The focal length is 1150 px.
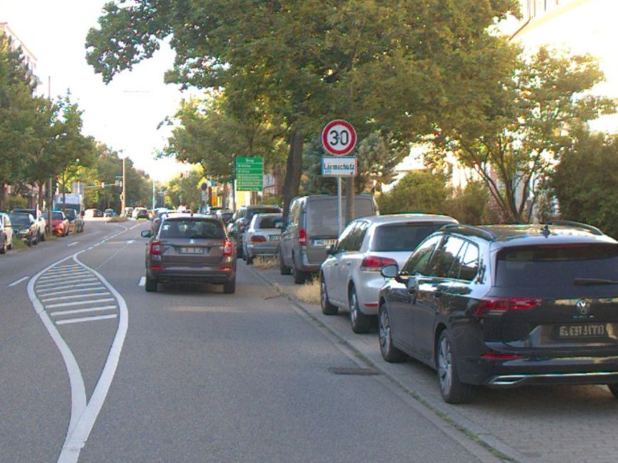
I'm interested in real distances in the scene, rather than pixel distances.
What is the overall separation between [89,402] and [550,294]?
12.3ft

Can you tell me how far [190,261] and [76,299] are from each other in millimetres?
2357

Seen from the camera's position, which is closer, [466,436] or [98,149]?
[466,436]

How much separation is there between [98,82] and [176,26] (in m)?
5.11

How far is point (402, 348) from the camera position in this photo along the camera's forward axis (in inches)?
494

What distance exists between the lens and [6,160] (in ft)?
158

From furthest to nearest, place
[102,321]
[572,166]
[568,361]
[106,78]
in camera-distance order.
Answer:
[572,166] → [106,78] → [102,321] → [568,361]

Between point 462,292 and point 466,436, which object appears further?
point 462,292

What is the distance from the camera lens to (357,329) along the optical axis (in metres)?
15.5

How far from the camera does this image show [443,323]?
10499 millimetres

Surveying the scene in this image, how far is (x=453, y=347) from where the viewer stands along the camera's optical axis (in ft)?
33.3

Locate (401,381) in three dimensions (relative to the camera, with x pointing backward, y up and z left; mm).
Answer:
(-11458, -1391, -895)

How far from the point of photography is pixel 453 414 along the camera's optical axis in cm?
945

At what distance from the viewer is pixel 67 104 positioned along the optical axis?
2390 inches

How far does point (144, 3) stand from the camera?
29.2 metres

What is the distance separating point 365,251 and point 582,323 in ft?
20.2

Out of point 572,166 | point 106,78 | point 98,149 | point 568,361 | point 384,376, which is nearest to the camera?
point 568,361

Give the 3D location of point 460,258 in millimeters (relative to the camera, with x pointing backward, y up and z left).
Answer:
(-10317, -219, -1325)

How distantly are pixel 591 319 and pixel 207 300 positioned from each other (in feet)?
38.7

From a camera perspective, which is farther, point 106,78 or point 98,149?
point 98,149

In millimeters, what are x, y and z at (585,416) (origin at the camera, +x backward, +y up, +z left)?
(-9230, -1364, -2131)

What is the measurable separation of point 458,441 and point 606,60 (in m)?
27.2

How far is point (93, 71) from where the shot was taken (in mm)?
29851
